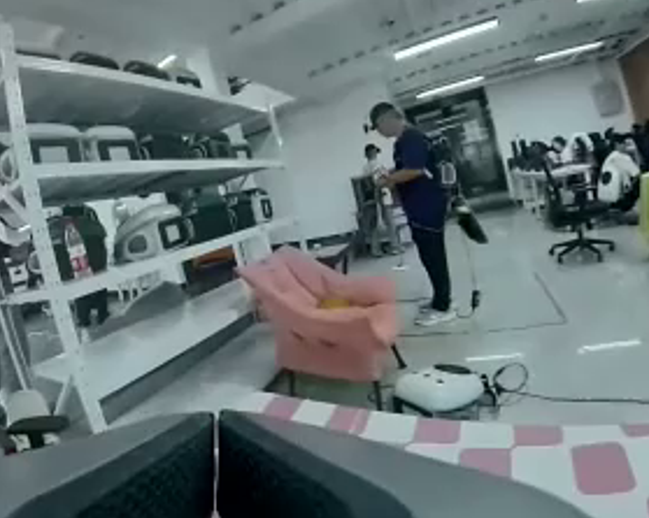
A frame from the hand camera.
Camera distance of the spot at <459, 363> (m)? -> 2.11
Camera distance of the spot at <496, 275> (m)? -> 3.43
Camera distance of the spot at <466, 347> (m)? -> 2.28
